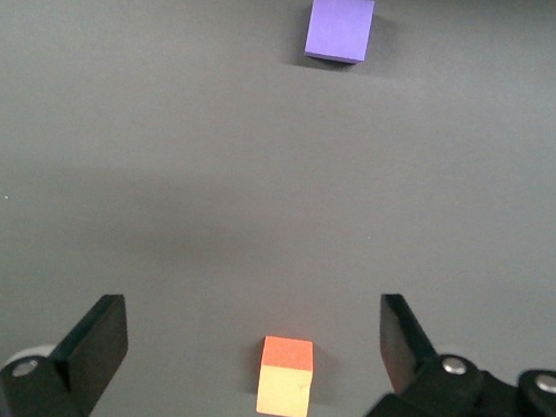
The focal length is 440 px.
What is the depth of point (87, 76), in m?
0.524
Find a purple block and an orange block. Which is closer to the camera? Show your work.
Purple block: at (339, 31), depth ~ 43.5 cm
Orange block: at (286, 367), depth ~ 49.9 cm
Comparison: 43.5 < 49.9
Closer to the camera: purple block
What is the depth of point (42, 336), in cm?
58.2
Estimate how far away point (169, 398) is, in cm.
58.0
